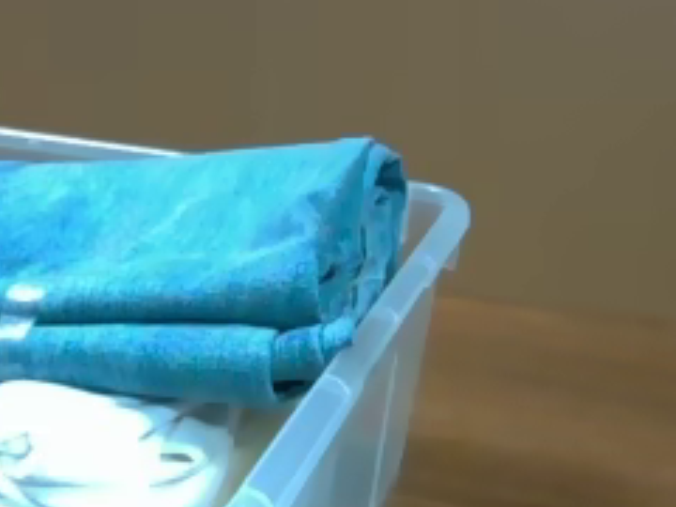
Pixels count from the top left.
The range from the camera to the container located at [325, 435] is 22.6 centimeters.
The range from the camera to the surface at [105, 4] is 62.0 centimeters.
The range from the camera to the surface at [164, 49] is 62.2 centimeters.
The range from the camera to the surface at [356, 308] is 32.0 centimeters.
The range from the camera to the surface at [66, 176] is 38.1 centimeters.
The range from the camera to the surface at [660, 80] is 55.8 centimeters.
